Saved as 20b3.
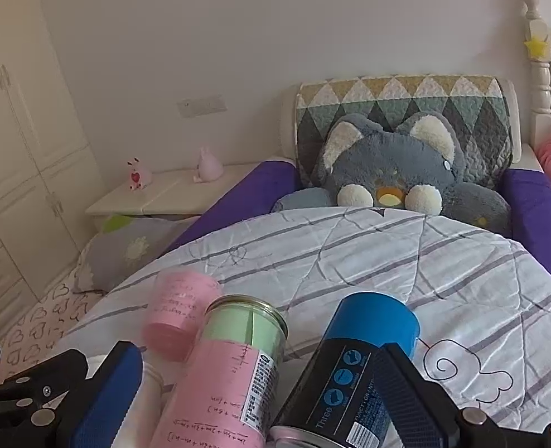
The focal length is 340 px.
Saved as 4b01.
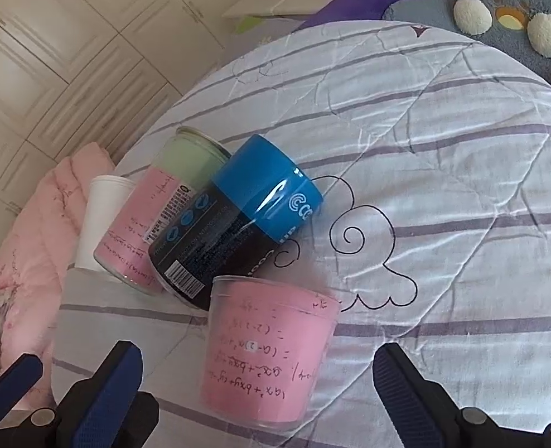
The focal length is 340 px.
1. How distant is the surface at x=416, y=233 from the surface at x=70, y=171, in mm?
About 1501 millimeters.
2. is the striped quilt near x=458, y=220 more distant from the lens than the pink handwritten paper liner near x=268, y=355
Yes.
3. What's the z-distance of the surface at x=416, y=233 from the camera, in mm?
About 193 millimeters.
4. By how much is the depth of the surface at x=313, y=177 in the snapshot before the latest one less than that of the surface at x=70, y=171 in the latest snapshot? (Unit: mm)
233 millimeters.
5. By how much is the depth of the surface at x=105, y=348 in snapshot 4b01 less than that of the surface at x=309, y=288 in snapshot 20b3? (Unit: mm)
57 millimeters.
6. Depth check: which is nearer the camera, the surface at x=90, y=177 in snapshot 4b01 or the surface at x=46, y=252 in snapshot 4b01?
The surface at x=46, y=252 in snapshot 4b01.
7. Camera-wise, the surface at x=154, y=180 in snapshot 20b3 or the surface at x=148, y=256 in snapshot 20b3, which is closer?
The surface at x=148, y=256 in snapshot 20b3.
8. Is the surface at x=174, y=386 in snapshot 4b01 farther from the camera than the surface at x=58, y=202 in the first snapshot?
No.
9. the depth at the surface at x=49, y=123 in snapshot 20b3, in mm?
About 1669 millimeters.
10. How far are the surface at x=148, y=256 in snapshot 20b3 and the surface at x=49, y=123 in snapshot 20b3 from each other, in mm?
About 1289 millimeters.
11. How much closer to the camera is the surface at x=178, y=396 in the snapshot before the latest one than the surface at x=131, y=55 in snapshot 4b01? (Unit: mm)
1517 millimeters.
